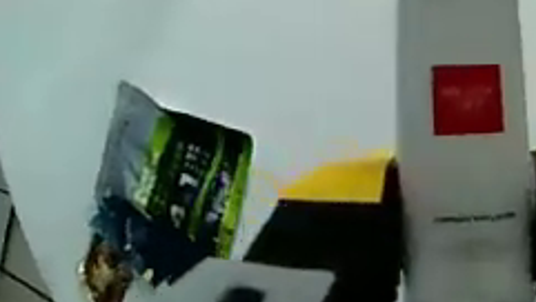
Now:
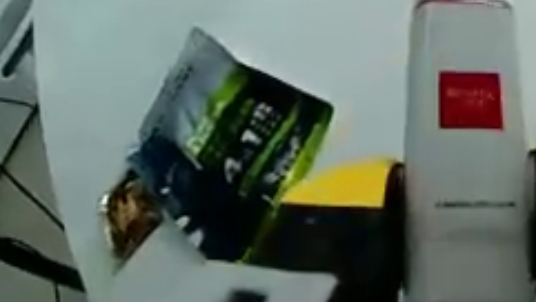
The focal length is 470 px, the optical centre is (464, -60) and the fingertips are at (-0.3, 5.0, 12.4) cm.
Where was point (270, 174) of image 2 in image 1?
[210, 213]
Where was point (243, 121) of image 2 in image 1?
[178, 165]
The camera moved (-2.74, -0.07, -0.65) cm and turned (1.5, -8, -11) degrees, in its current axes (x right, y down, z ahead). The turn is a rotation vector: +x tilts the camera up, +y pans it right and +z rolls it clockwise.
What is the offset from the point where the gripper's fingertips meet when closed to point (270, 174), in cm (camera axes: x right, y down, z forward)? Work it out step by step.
Match in image 1: (210, 213)
Lens distortion: too large to triangulate
Depth by eye ≈ 20.7 cm
Right of the camera ≈ -10.1 cm
Down from the camera ≈ 12.1 cm
From the fingertips = (right, down, depth) - fingertips = (-10.1, 12.1, 20.7) - (-0.3, 5.0, 12.4) = (-9.8, 7.1, 8.3) cm
Between the fingers? no
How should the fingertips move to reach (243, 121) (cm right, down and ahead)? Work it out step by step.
Match in image 1: (178, 165)
Lens distortion: too large to triangulate
Depth by eye ≈ 23.6 cm
Right of the camera ≈ -12.8 cm
Down from the camera ≈ 10.4 cm
From the fingertips = (right, down, depth) - fingertips = (-12.8, 10.4, 23.6) - (-0.3, 5.0, 12.4) = (-12.5, 5.4, 11.2) cm
Between the fingers? no
